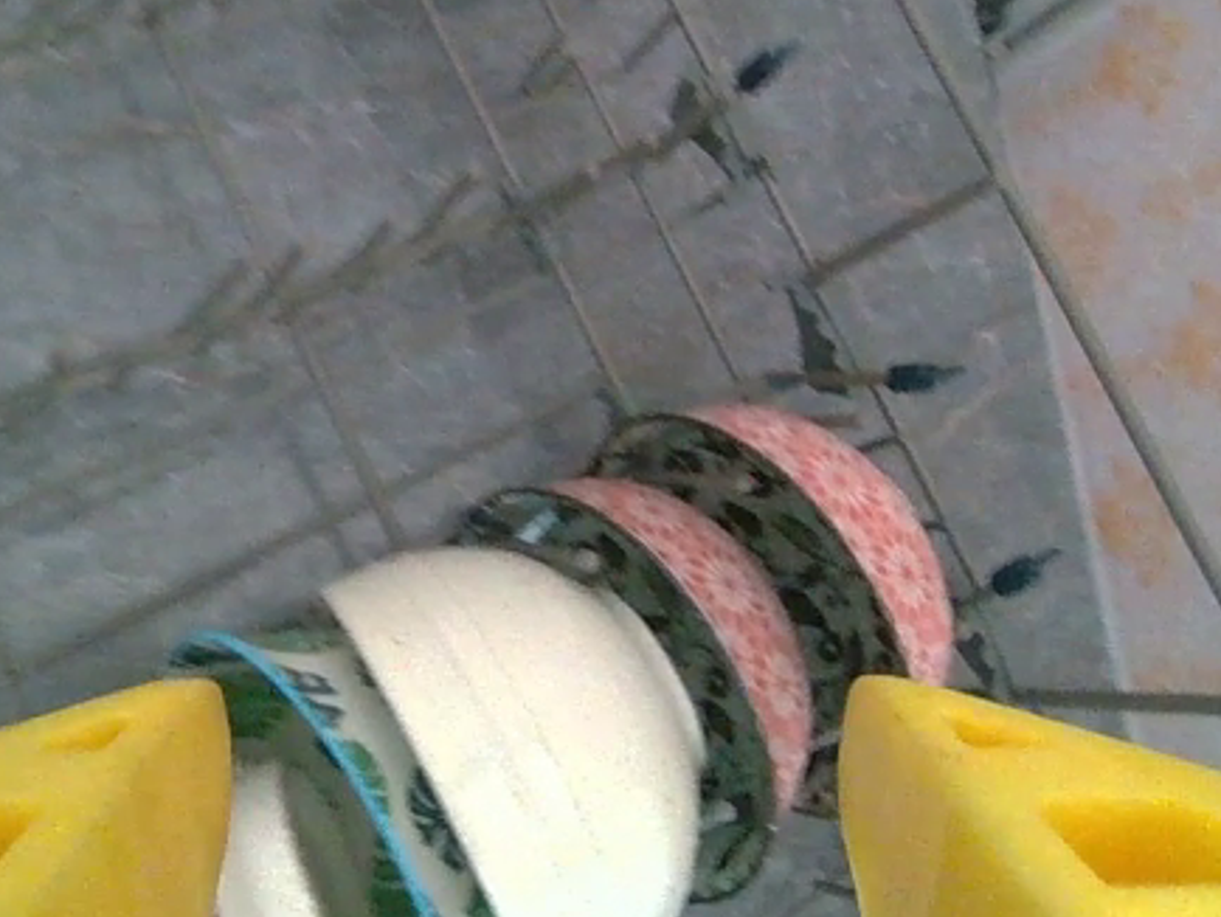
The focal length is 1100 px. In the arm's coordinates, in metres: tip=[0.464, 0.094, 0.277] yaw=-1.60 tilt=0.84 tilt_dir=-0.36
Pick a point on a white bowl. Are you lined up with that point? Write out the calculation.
White bowl: at (544, 713)
Spot straight below the gripper: (291, 708)
Gap right in the image ≈ 0.049 m
Gap up in the image ≈ -0.001 m
Image right, in the arm's axes = (cos(yaw), sin(yaw)) = (cos(-1.60), sin(-1.60)) = (-0.029, -1.000)
Image up, in the arm's axes = (-sin(yaw), cos(yaw)) = (1.000, -0.029)
Move = gap right × image right + gap up × image up = 0.049 × (-0.029, -1.000) + (-0.001) × (1.000, -0.029) = (-0.002, -0.049) m
Goal = tip + move = (0.464, 0.094) + (-0.002, -0.049) = (0.462, 0.045) m
Length of the move = √((-0.002)² + (-0.049)²) = 0.049 m
Lined up (within 0.02 m)? 0.049 ≥ 0.02, so no
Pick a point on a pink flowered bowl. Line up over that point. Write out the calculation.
Pink flowered bowl: at (721, 578)
Spot straight below the gripper: (291, 708)
Gap right in the image ≈ 0.099 m
Gap up in the image ≈ 0.029 m
Image right, in the arm's axes = (cos(yaw), sin(yaw)) = (cos(-1.60), sin(-1.60)) = (-0.029, -1.000)
Image up, in the arm's axes = (-sin(yaw), cos(yaw)) = (1.000, -0.029)
Move = gap right × image right + gap up × image up = 0.099 × (-0.029, -1.000) + 0.029 × (1.000, -0.029) = (0.026, -0.100) m
Goal = tip + move = (0.464, 0.094) + (0.026, -0.100) = (0.490, -0.006) m
Length of the move = √(0.026² + (-0.100)²) = 0.103 m
Lined up before the move (within 0.02 m)? 0.103 ≥ 0.02, so no
